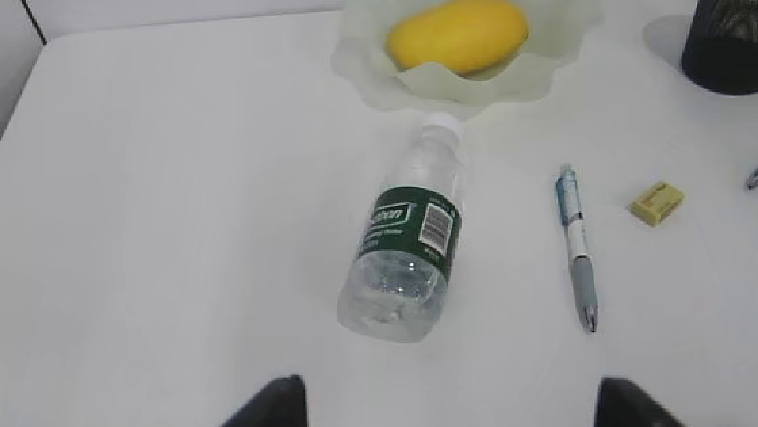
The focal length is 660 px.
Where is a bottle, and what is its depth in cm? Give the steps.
Pixel: (393, 297)
Opposite edges: (371, 211), (455, 242)
Size in the image = √((455 − 371)² + (242 − 211)²) = 90 px
Real size ≈ 5.5 cm
Distance = focal length × real size ÷ size in the image = 660 × 5.5 ÷ 90 = 40.3 cm
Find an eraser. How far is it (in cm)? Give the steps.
Pixel: (663, 197)
Opposite edges: (647, 190), (668, 215)
Size in the image = √((668 − 647)² + (215 − 190)²) = 33 px
Real size ≈ 2.3 cm
Distance = focal length × real size ÷ size in the image = 660 × 2.3 ÷ 33 = 46.0 cm
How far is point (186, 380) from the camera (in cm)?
38.7
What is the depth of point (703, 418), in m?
0.365
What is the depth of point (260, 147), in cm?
52.1
